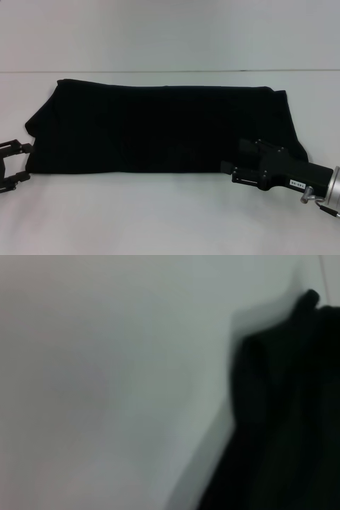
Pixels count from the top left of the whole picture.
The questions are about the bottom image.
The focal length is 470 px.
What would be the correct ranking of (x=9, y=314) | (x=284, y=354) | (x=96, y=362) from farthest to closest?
(x=284, y=354)
(x=96, y=362)
(x=9, y=314)

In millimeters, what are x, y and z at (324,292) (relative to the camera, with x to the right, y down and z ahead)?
(129, -75, 397)

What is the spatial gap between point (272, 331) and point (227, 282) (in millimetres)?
52

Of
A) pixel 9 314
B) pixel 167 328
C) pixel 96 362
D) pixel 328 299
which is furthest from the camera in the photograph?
pixel 328 299

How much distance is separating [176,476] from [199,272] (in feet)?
0.31

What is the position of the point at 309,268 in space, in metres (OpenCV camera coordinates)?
(0.106, -0.088, 0.363)

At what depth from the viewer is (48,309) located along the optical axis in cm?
14.7

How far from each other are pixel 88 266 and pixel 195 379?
0.264ft

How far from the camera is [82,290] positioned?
0.16m

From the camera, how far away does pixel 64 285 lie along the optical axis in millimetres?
153

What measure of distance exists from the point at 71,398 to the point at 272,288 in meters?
0.19

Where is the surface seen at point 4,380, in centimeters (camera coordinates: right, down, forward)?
(-4.6, -0.1, 13.4)

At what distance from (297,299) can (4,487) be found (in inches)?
10.47

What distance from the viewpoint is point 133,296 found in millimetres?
182

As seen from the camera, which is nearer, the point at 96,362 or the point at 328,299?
the point at 96,362

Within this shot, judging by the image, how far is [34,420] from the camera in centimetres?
14.2

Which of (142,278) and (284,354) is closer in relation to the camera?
(142,278)

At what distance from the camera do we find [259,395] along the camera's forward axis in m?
0.27

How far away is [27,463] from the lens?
0.14 metres

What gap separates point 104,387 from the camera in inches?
6.61

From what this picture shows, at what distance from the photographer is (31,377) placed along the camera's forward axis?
14.1 centimetres

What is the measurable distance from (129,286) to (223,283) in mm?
79

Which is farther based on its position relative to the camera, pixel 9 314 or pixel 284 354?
pixel 284 354
